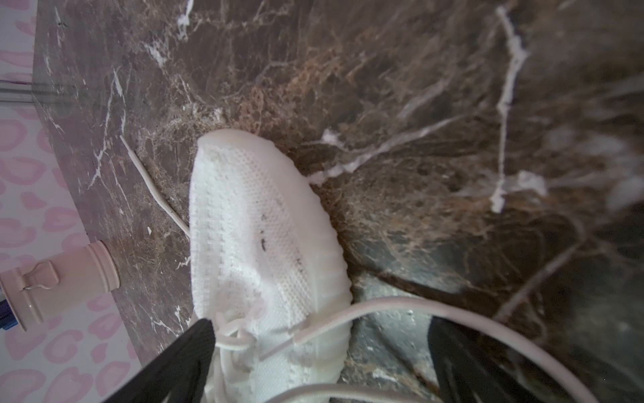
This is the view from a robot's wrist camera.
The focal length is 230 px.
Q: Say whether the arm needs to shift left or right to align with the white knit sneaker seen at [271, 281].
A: Left.
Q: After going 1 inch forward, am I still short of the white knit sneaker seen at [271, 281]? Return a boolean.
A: False
